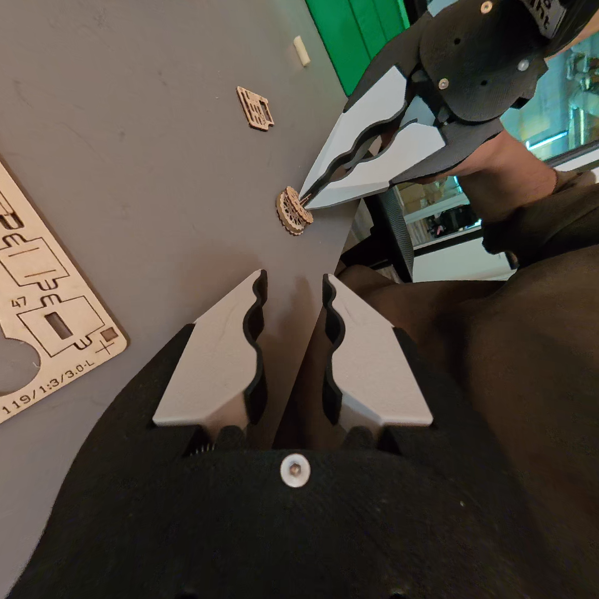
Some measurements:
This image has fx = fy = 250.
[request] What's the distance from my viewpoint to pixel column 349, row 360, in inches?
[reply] Estimated at 3.1 in.
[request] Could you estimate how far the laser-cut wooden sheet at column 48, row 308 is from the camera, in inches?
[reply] The camera is 3.3 in from the laser-cut wooden sheet at column 48, row 308.
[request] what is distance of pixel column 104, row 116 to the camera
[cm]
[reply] Estimated at 11.1 cm.
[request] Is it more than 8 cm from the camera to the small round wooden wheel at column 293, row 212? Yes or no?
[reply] yes
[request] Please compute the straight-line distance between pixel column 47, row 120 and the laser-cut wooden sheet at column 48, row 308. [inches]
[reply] Around 2.9 in.
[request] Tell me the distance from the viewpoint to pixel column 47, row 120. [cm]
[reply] Depth: 9.5 cm.
